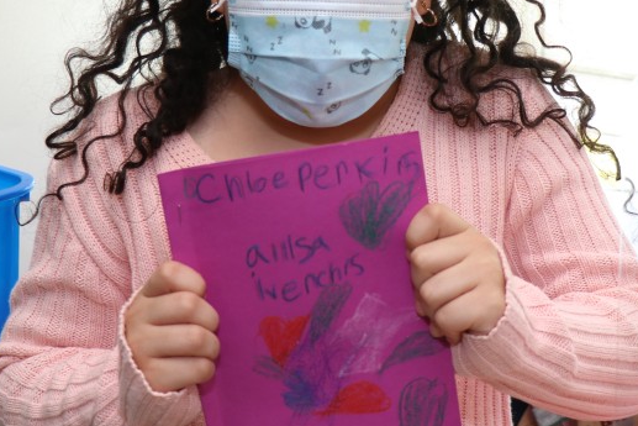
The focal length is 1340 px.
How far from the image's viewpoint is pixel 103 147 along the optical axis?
3.70ft

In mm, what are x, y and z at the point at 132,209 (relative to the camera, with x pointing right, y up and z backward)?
(-150, 3, -1098)

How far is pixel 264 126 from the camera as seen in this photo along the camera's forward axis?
44.5 inches

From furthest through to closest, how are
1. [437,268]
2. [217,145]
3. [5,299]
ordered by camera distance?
[5,299] → [217,145] → [437,268]

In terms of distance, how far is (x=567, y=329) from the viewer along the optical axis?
3.27ft

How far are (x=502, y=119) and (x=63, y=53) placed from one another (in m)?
1.17

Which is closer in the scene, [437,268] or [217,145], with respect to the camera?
[437,268]

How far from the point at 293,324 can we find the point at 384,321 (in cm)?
7

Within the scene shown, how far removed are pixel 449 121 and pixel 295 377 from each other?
0.26 metres

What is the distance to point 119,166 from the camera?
1115mm

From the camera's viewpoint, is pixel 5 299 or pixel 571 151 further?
pixel 5 299

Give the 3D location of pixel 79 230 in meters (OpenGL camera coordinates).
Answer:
(-0.19, -0.01, -1.09)

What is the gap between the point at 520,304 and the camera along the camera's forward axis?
0.96m

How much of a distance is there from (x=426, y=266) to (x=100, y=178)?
0.31 m

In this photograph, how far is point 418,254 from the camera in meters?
0.95

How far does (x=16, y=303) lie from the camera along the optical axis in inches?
44.0

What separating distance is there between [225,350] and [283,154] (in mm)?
153

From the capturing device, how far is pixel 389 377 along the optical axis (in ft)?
3.31

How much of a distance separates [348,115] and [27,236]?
3.83ft

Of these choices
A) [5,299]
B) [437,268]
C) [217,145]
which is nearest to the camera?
[437,268]

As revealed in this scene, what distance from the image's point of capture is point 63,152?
44.5 inches

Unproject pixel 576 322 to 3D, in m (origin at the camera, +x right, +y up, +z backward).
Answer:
(0.20, -0.08, -1.01)
